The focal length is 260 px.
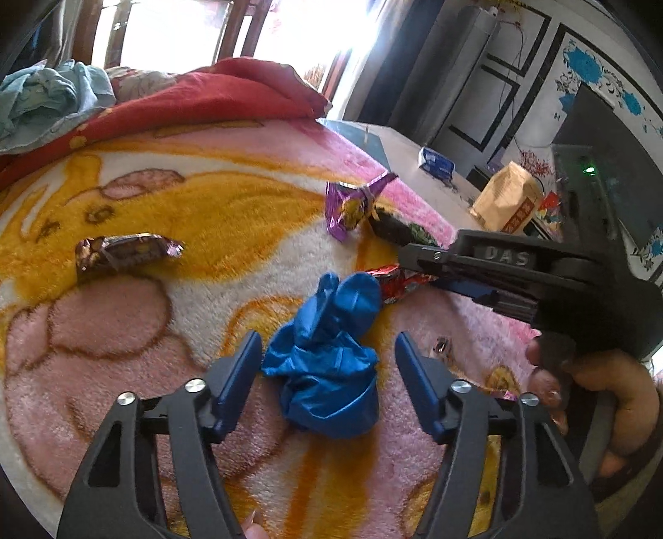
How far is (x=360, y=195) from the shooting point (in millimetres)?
205

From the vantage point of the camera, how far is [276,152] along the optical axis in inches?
10.75

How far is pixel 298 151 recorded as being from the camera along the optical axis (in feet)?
0.964

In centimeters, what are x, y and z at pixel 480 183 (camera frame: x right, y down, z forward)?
(115.4, -68.1, 161.7)

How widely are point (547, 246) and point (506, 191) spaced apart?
74.7 cm

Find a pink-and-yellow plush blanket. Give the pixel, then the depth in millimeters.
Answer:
[124,332], 98 millimeters

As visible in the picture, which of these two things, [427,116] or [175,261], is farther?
[427,116]

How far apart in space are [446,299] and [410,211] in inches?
4.96

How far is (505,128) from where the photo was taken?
158.1 cm

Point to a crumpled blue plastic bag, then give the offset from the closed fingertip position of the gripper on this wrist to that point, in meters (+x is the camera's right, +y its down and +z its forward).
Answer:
(327, 365), offset (-0.001, 0.004, -0.028)

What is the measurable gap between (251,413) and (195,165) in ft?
0.725

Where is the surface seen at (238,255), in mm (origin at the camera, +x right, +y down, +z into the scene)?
(-59, -11, 158)

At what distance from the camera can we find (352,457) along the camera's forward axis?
0.326 feet

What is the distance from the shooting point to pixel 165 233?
14.7 centimetres

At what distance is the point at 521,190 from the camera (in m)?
0.572

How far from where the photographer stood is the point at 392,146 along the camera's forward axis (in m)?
0.982

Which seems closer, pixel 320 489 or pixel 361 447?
pixel 320 489

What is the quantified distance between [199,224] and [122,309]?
3.25 inches

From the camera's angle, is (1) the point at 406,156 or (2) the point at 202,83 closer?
(2) the point at 202,83
